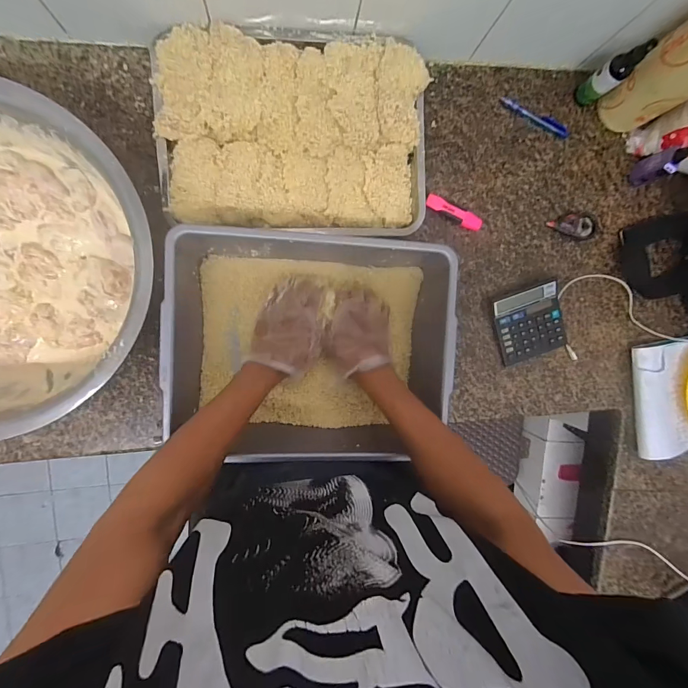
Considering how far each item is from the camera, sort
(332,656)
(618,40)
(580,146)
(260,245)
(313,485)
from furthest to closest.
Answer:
(580,146) > (618,40) > (260,245) > (313,485) > (332,656)

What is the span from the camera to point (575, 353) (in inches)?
26.50

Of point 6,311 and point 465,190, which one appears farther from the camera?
point 465,190

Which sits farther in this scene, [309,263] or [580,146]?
[580,146]

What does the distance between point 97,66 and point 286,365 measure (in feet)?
1.693

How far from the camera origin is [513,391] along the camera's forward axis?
0.664 m

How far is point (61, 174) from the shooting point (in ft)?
1.624

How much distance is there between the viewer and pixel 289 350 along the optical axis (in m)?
0.530

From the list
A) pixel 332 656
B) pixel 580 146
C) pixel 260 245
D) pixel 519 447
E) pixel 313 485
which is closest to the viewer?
pixel 332 656

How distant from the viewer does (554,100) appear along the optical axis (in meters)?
0.627

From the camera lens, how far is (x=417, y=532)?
333mm

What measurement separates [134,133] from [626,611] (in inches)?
29.94

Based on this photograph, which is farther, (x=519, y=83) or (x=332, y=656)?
(x=519, y=83)

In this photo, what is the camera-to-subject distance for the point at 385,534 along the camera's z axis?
0.342 metres

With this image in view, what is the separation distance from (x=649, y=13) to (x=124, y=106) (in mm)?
764

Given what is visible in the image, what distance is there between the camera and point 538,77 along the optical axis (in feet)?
2.038

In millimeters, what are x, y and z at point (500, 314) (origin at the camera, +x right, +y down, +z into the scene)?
(273, -52, 628)

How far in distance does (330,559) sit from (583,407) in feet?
2.117

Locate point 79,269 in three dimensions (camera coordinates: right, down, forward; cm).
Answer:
(-38.1, -10.7, 51.8)

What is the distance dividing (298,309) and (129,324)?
0.218 metres

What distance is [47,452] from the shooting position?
0.560 metres

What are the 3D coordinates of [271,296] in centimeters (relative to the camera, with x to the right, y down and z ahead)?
(-10.9, -7.1, 54.1)

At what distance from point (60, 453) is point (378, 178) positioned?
0.643 m
